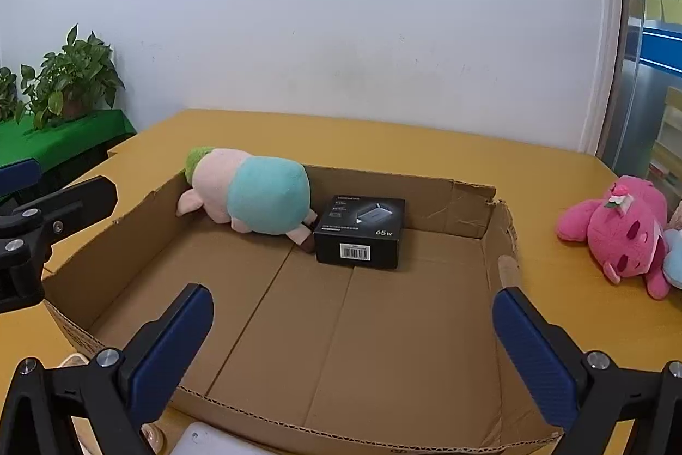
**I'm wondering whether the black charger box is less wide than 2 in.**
Nope

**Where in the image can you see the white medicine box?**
There isn't a white medicine box in this view.

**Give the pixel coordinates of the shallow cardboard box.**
(459, 204)

